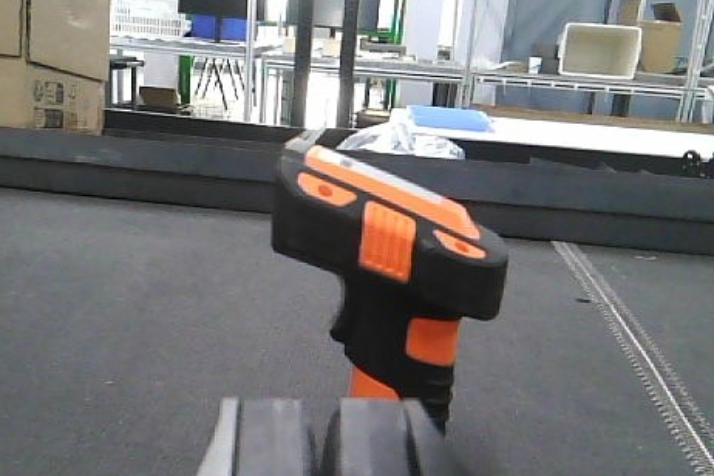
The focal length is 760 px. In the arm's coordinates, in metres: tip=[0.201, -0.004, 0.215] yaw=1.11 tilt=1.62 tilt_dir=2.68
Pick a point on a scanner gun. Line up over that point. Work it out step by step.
Scanner gun: pixel (390, 251)
Where the gripper would land: (323, 441)
Offset right in the picture: about 0.031 m
Offset up in the picture: about 0.178 m
Picture right, in the arm's axes = (cos(yaw), sin(yaw)) = (cos(1.11), sin(1.11)) = (0.445, 0.896)
Picture up, in the arm's axes = (-sin(yaw), cos(yaw)) = (-0.896, 0.445)
Move = offset right * picture right + offset up * picture up = 0.031 * (0.445, 0.896) + 0.178 * (-0.896, 0.445) = (-0.146, 0.107) m
New position = tip + move = (0.201, -0.004) + (-0.146, 0.107) = (0.055, 0.103) m
Distance to move = sqrt((-0.146)^2 + 0.107^2) = 0.181 m
Lined up before moving (within 0.02 m)? 0.181 >= 0.02, so no
